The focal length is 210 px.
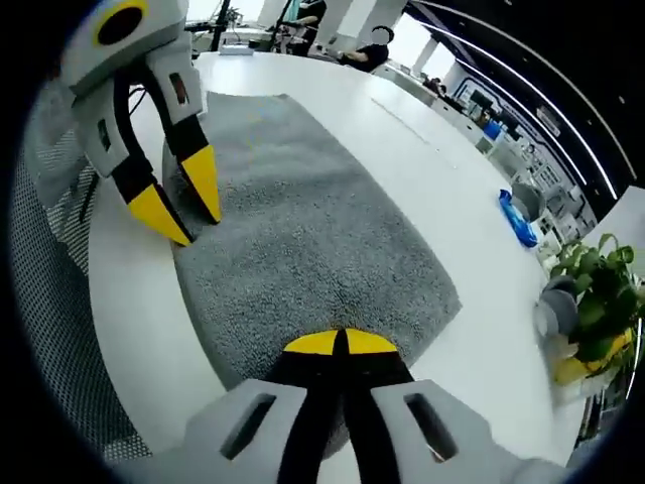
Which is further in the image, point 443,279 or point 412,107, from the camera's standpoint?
point 412,107

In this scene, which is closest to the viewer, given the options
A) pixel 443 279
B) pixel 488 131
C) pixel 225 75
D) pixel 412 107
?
pixel 443 279

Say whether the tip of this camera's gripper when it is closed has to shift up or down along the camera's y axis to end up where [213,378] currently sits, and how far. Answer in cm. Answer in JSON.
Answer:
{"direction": "down", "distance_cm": 2.4}

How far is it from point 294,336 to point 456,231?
0.786ft

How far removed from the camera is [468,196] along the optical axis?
344mm

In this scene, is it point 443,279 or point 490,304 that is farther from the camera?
point 490,304

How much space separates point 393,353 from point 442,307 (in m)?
0.093

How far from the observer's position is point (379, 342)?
3.59 inches

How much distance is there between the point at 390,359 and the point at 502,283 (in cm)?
27.2

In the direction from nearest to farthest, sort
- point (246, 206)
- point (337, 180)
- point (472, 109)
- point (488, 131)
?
point (246, 206) < point (337, 180) < point (488, 131) < point (472, 109)

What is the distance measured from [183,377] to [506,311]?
34.4cm

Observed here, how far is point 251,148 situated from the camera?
183 millimetres

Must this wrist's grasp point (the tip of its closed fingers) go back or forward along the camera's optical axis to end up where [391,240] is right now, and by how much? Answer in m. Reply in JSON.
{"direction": "forward", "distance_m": 0.045}

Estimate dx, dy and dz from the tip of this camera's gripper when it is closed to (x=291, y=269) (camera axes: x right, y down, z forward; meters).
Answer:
(-0.038, -0.034, 0.002)

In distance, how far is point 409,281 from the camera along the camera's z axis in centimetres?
15.3

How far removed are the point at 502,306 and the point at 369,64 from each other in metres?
2.340

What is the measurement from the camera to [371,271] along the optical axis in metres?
0.147

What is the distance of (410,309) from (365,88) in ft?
2.196

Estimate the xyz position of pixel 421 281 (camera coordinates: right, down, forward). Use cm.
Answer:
(6.9, 3.7, 15.7)

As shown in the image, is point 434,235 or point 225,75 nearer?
point 434,235

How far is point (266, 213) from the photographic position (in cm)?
14.9

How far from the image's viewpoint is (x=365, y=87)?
56.9 centimetres

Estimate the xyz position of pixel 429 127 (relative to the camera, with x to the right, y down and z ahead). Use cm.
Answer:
(29.3, -33.1, 54.9)

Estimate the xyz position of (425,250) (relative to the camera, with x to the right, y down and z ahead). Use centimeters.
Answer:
(8.2, 1.4, 17.9)

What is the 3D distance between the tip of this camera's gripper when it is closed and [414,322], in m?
0.046

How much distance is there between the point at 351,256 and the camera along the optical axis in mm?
149

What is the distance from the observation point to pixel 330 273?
0.136m
